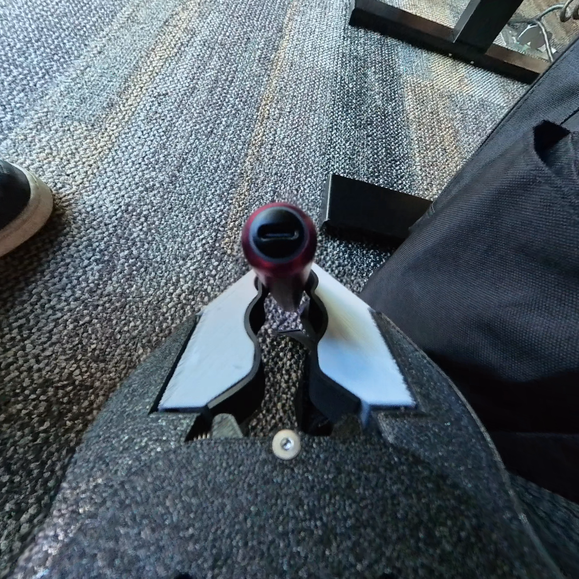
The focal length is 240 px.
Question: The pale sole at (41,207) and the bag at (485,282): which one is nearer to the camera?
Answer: The bag.

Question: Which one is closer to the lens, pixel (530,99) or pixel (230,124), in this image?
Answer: Pixel (530,99).

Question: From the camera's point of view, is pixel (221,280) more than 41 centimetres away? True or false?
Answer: False.

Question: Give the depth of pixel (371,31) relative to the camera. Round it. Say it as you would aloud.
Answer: Fifty-four centimetres.

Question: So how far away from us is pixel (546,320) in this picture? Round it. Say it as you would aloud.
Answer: Nine centimetres.

